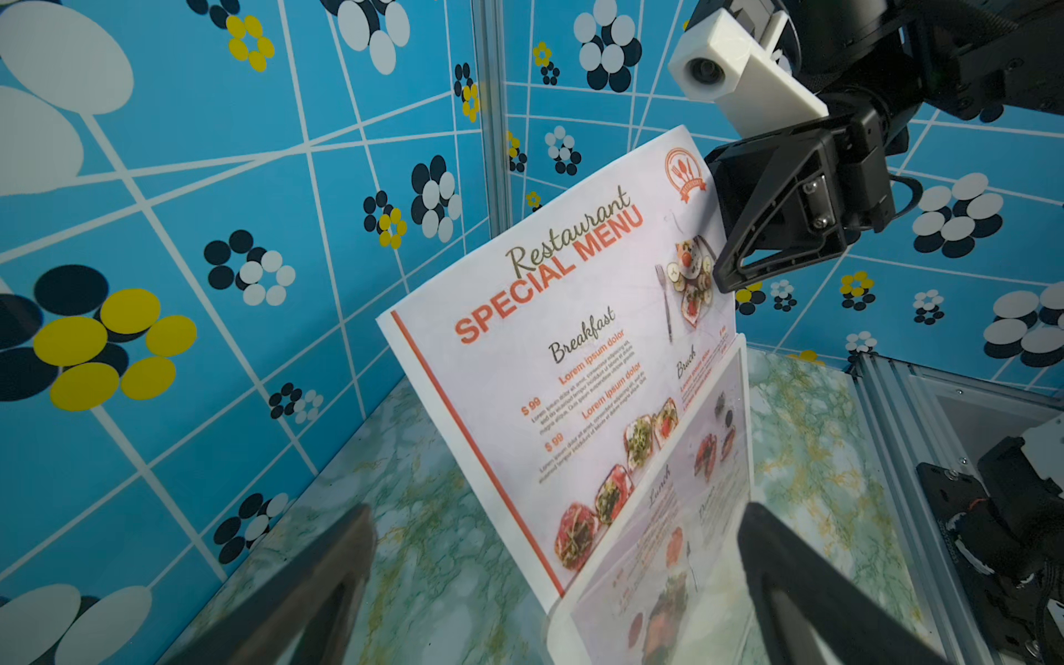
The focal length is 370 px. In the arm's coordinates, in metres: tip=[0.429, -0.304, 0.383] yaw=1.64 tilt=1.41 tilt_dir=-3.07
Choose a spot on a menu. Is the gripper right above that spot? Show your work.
Menu: at (559, 344)
Spot straight below the gripper: (548, 624)
Offset right in the picture: about 0.004 m
Offset up in the picture: about 0.069 m
Picture right, in the arm's axes = (cos(yaw), sin(yaw)) = (cos(1.64), sin(1.64)) = (-0.069, 0.998)
Picture up, in the arm's axes = (-sin(yaw), cos(yaw)) = (-0.998, -0.069)
Move = offset right * picture right + offset up * picture up = 0.004 * (-0.069, 0.998) + 0.069 * (-0.998, -0.069) = (-0.069, -0.001) m
Goal = tip + move = (0.429, -0.304) + (-0.069, -0.001) = (0.360, -0.305) m
Distance to move = sqrt((-0.069)^2 + (-0.001)^2) = 0.069 m
Lined up (within 0.02 m)? 0.069 >= 0.02, so no
